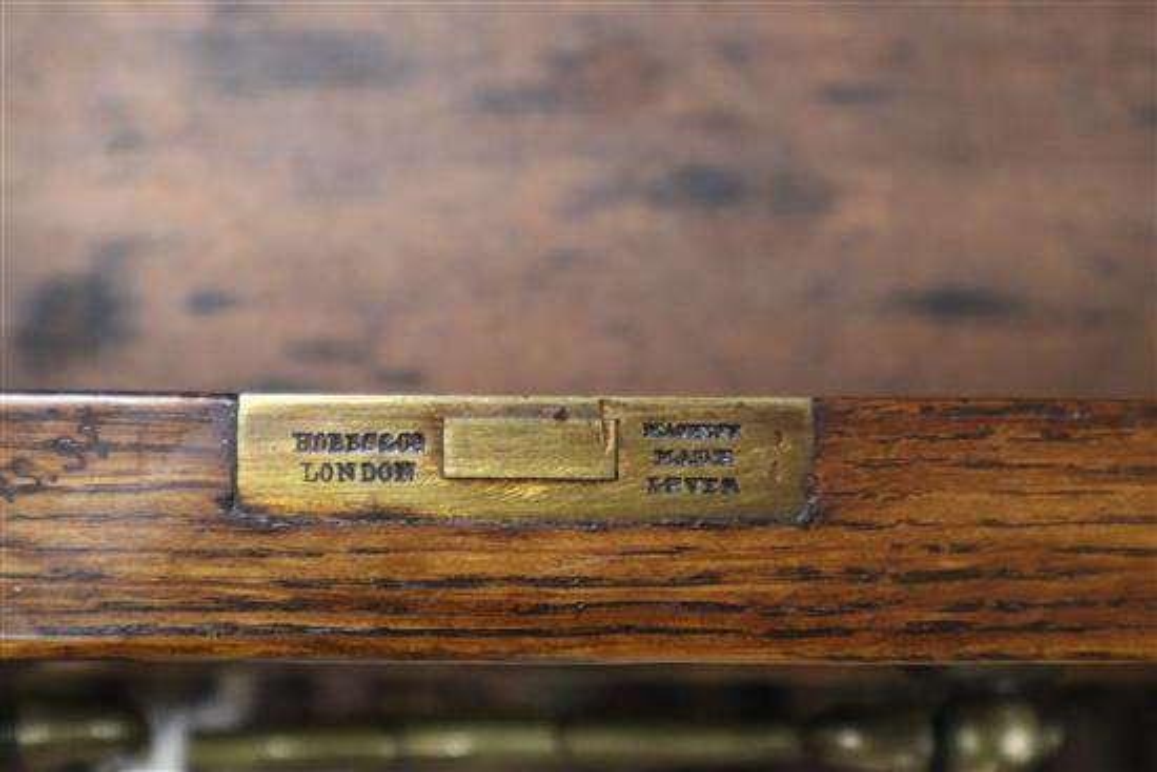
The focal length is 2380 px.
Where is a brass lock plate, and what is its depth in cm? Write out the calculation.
Location: (524, 457)
Endpoints: (238, 457), (810, 457)
Size in pixels = 810 - 238 = 572 px
True size ≈ 6.4 cm
Depth = focal length * true size / size in pixels = 2380 * 6.4 / 572 = 26.6 cm
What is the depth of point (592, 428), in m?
0.266
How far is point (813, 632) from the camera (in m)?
0.268
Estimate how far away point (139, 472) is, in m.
0.264
